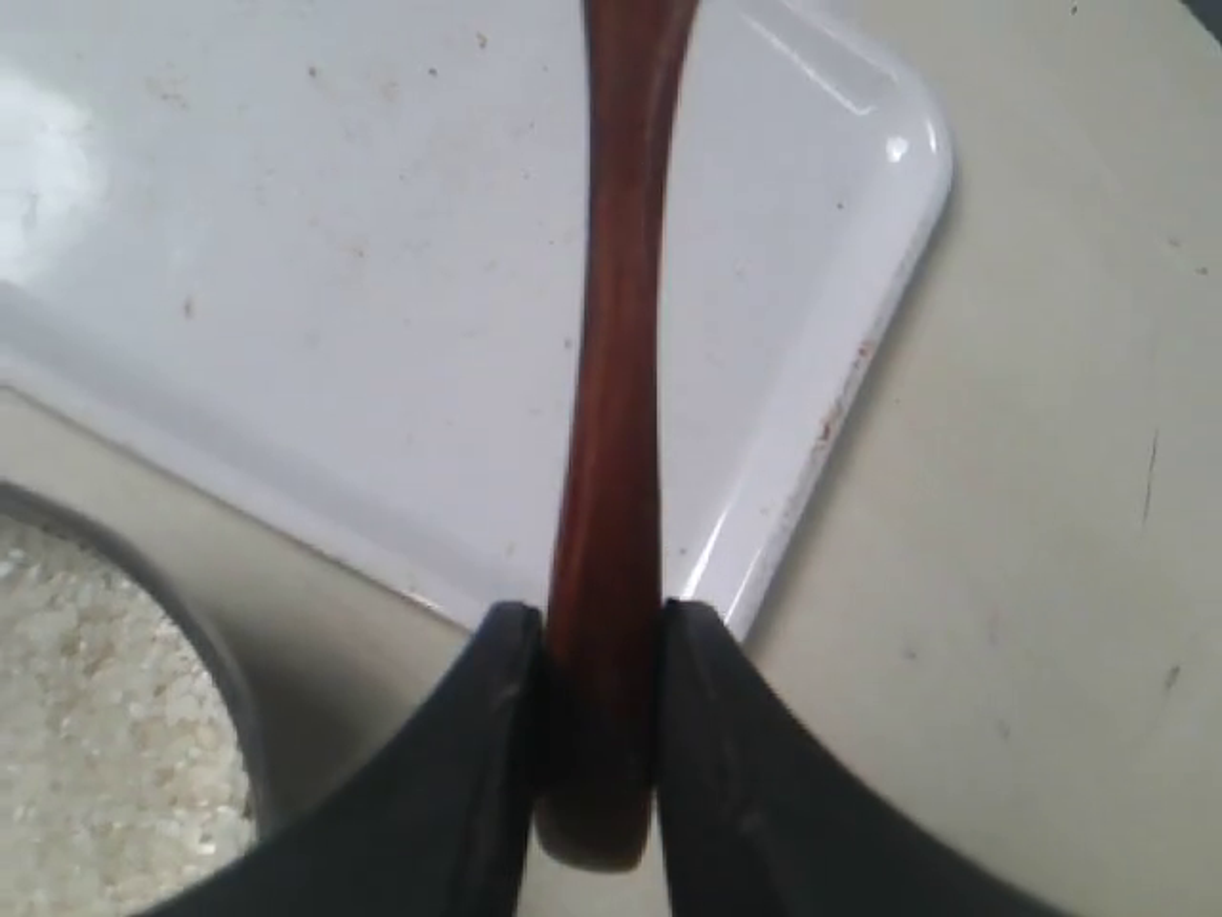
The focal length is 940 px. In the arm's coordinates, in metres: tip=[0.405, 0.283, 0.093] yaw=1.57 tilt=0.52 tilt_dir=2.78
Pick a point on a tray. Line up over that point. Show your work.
Tray: at (294, 218)
Where the gripper would land: (605, 670)
Error right in the image ≈ -0.054 m
Error up in the image ≈ 0.093 m
Image right, in the arm's axes = (cos(yaw), sin(yaw)) = (cos(1.57), sin(1.57)) = (0.001, 1.000)
Image up, in the arm's axes = (-sin(yaw), cos(yaw)) = (-1.000, 0.001)
Move = error right × image right + error up × image up = -0.054 × (0.001, 1.000) + 0.093 × (-1.000, 0.001) = (-0.093, -0.054) m
New position = tip + move = (0.405, 0.283) + (-0.093, -0.054) = (0.312, 0.229) m
Length of the move = √((-0.093)² + (-0.054)²) = 0.108 m
Lined up before moving (within 0.02 m)? 0.108 ≥ 0.02, so no
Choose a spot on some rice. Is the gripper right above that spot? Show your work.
Rice: at (125, 791)
Where the gripper would land: (605, 670)
Error right in the image ≈ -0.071 m
Error up in the image ≈ -0.029 m
Image right, in the arm's axes = (cos(yaw), sin(yaw)) = (cos(1.57), sin(1.57)) = (0.001, 1.000)
Image up, in the arm's axes = (-sin(yaw), cos(yaw)) = (-1.000, 0.001)
Move = error right × image right + error up × image up = -0.071 × (0.001, 1.000) + (-0.029) × (-1.000, 0.001) = (0.029, -0.071) m
New position = tip + move = (0.405, 0.283) + (0.029, -0.071) = (0.434, 0.212) m
Length of the move = √(0.029² + (-0.071)²) = 0.077 m
Lined up (within 0.02 m)? 0.077 ≥ 0.02, so no
